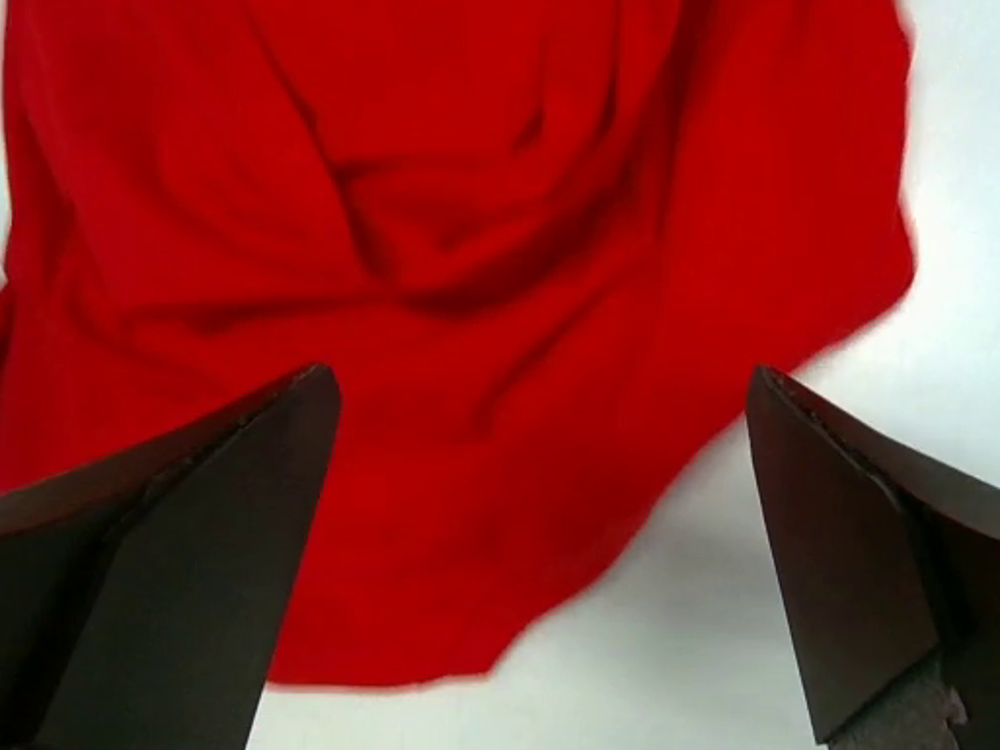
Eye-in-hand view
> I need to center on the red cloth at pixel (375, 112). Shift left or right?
left
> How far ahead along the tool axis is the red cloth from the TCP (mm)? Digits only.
172
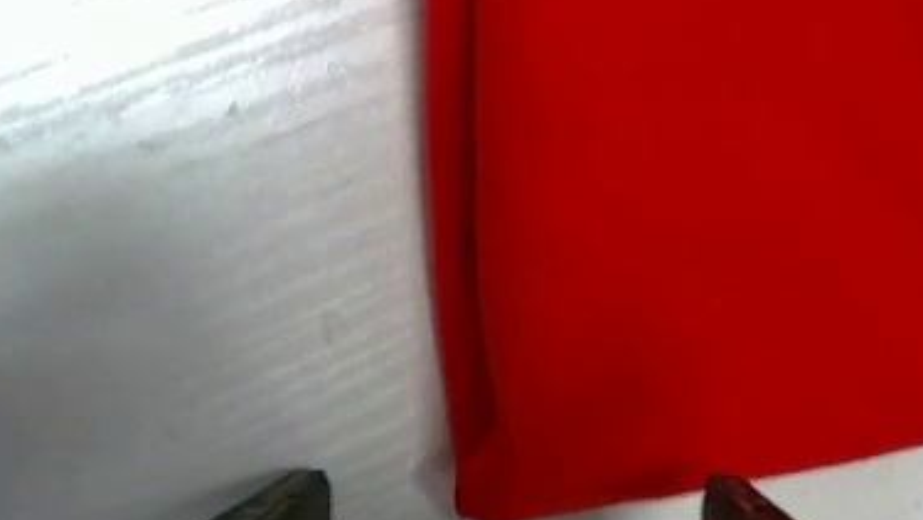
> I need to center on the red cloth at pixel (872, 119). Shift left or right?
right
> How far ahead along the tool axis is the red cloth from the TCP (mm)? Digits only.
76
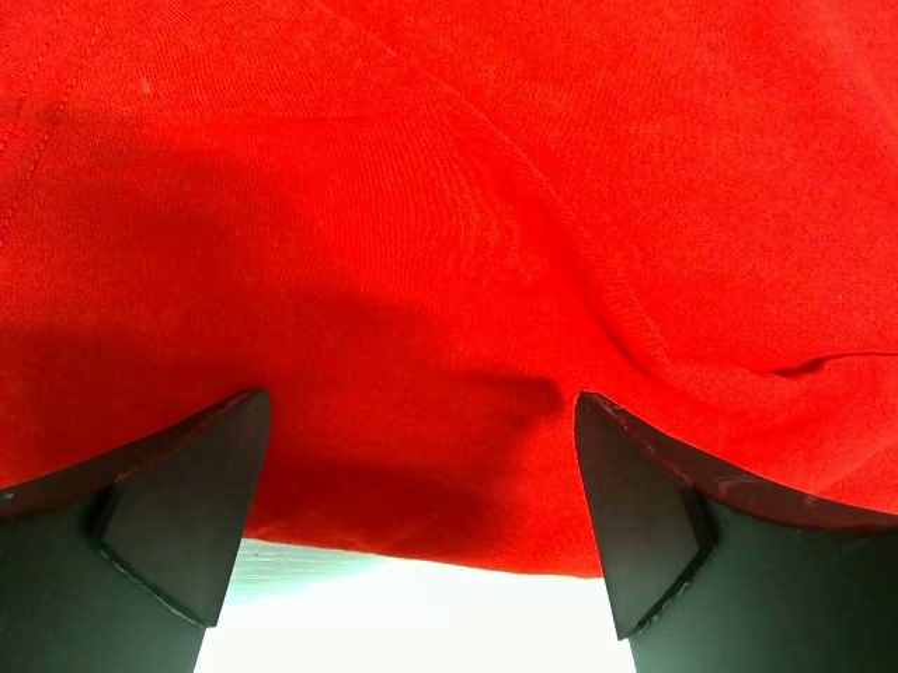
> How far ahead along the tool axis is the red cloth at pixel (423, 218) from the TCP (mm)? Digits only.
38
